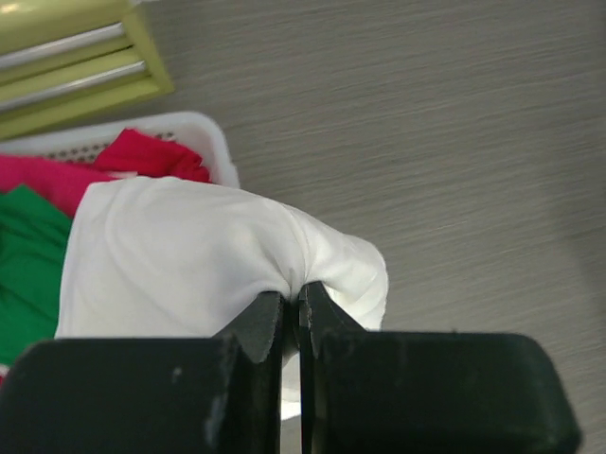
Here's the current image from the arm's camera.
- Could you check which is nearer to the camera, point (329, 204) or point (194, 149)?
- Point (194, 149) is closer.
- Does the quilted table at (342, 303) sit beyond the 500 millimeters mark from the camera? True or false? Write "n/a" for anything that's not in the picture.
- n/a
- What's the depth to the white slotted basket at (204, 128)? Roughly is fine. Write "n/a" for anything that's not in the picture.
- 362 millimeters or so.
